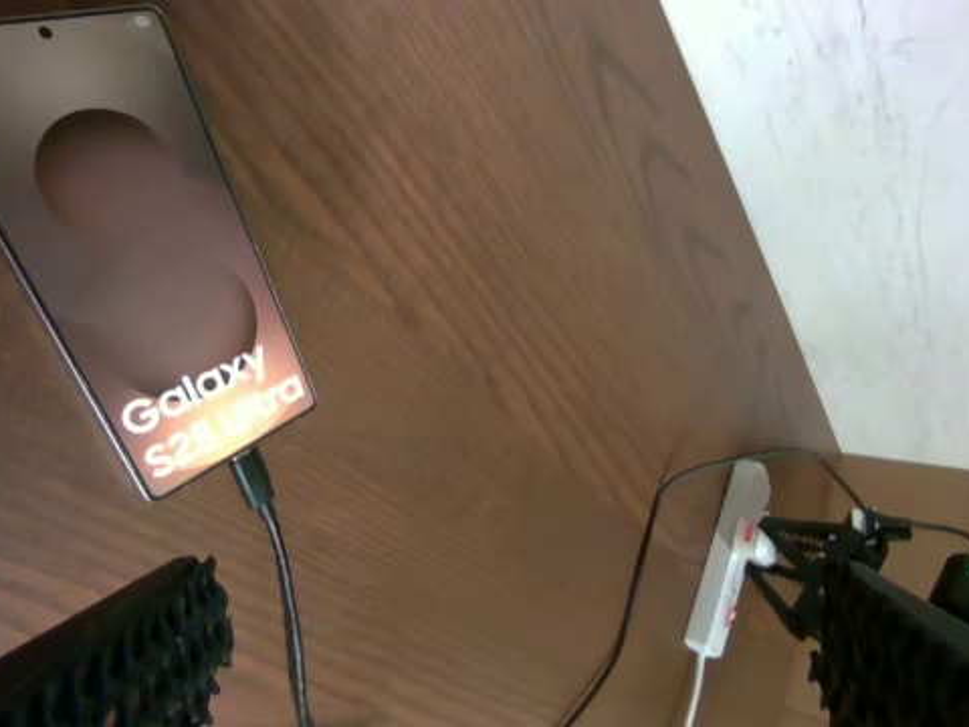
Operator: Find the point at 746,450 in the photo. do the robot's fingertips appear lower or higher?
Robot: lower
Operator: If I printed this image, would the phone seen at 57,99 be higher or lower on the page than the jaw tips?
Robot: higher
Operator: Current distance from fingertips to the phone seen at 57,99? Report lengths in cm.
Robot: ~22.1 centimeters
